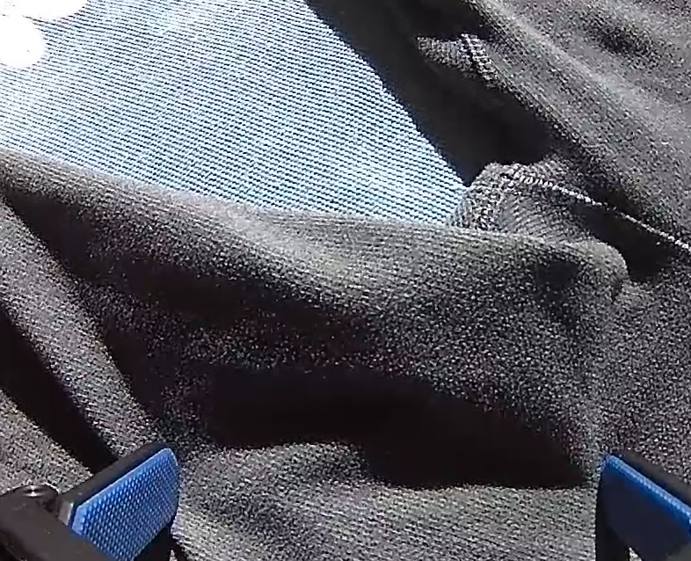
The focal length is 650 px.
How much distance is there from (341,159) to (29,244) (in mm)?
66

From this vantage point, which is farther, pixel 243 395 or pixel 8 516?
pixel 243 395

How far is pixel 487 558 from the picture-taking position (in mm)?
97

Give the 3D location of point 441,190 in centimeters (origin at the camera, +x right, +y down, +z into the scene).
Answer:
(2.0, -1.9, 13.4)

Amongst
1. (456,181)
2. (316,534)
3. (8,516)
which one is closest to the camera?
(8,516)

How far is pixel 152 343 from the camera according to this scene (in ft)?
0.354

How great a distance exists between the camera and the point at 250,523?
0.332 feet

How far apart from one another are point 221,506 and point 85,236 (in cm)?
5.3

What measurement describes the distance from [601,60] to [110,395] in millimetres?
129

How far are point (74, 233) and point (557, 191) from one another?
9.6 cm

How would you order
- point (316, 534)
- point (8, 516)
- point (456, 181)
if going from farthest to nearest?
point (456, 181) → point (316, 534) → point (8, 516)

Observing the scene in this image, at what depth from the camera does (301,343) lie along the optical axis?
10.3cm

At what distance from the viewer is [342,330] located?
102 millimetres

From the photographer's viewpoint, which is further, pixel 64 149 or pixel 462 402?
pixel 64 149

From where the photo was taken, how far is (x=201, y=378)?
0.347ft

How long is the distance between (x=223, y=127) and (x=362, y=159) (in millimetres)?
33

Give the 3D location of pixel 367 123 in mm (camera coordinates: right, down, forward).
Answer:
(5, -34, 140)

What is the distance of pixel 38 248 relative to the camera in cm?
11.4

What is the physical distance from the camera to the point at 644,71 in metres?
0.139

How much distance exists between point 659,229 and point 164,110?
11.3 cm

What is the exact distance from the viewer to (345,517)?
0.100m

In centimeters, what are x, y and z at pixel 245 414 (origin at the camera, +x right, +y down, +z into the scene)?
(-1.6, 2.2, 10.5)
